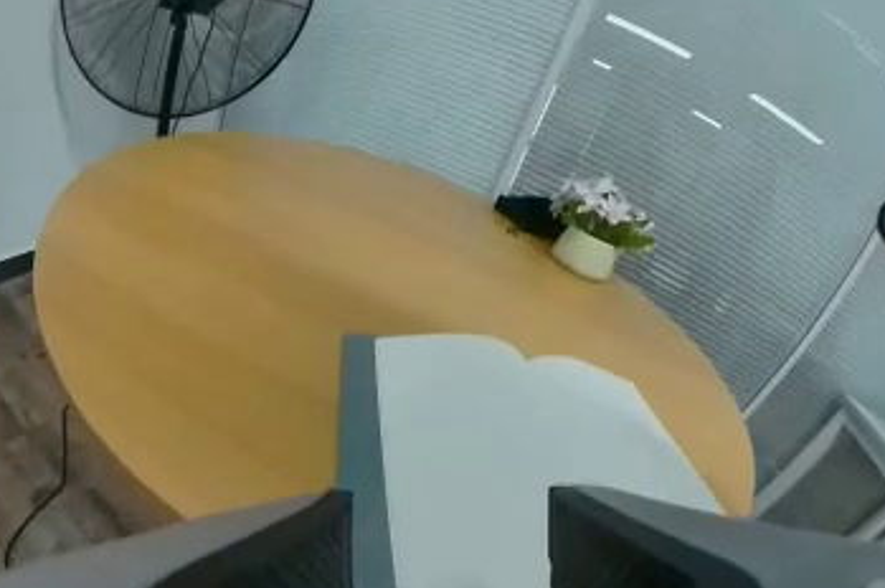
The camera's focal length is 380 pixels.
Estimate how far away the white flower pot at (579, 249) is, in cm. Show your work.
Real size ≈ 11.7 cm
Edges: (557, 241), (611, 268)
Size in pixels = √((611 − 557)² + (268 − 241)²) = 60 px
Depth = focal length × real size ÷ size in pixels = 380 × 11.7 ÷ 60 = 74.1 cm
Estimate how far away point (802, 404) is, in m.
1.05
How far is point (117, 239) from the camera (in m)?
0.26
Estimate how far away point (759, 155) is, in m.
0.86
